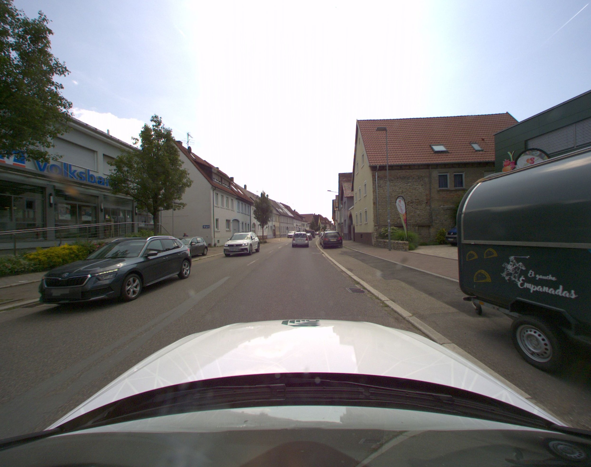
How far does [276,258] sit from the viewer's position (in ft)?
44.4

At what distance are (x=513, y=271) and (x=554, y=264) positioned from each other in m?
0.47

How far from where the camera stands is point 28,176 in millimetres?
10027

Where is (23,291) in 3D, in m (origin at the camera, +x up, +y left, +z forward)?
(-1.74, 8.34, 7.17)

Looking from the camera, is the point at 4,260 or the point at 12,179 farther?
the point at 12,179

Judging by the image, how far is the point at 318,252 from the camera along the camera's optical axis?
57.2 feet

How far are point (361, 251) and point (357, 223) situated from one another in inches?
431

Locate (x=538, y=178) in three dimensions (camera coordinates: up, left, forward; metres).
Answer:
(0.59, -2.67, 2.52)

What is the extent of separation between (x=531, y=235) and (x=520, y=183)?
620mm

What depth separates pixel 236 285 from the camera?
672 cm

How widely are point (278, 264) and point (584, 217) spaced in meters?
9.92

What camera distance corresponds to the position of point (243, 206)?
3709 cm

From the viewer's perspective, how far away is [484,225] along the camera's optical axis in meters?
3.07

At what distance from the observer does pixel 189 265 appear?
338 inches

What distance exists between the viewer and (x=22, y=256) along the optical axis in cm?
956

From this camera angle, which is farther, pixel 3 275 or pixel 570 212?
pixel 3 275

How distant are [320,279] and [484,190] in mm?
5097

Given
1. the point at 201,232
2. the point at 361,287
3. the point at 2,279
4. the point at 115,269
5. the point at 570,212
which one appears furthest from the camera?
the point at 201,232

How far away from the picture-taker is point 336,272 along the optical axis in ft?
28.9

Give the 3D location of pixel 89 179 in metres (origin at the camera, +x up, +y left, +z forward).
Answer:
(3.33, 12.92, 14.58)

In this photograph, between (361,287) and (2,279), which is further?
(2,279)

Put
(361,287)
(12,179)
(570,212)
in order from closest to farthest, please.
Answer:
(570,212) < (361,287) < (12,179)

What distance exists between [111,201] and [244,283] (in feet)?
59.4
